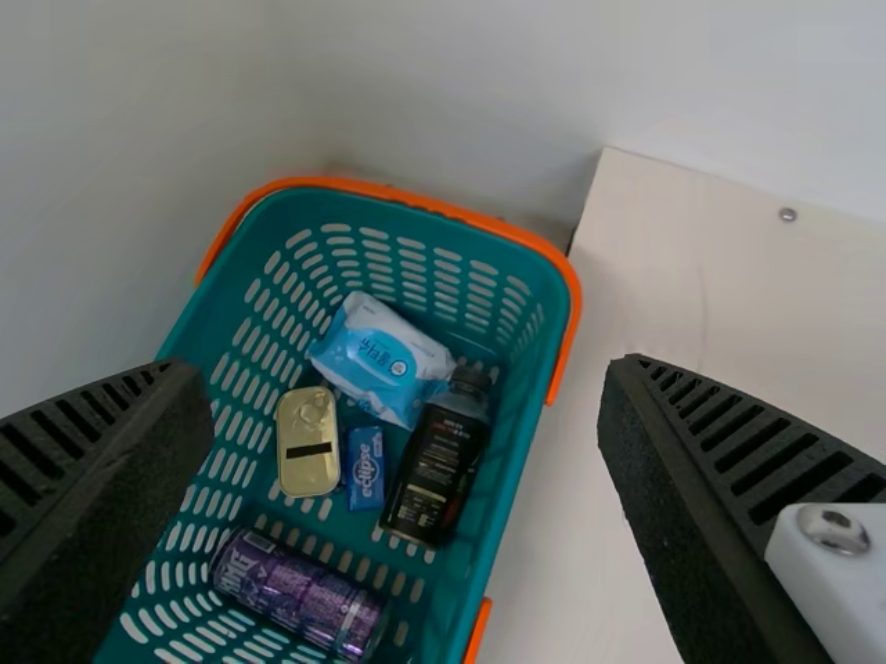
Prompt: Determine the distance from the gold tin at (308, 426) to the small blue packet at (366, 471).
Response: approx 0.069 metres

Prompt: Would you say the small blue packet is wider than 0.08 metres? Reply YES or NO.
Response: NO.

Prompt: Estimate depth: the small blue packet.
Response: Its depth is about 0.512 metres.

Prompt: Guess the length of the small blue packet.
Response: Around 0.077 metres, longest side.

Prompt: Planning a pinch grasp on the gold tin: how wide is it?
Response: Maybe 0.058 metres.

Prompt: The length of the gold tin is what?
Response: Approximately 0.102 metres.

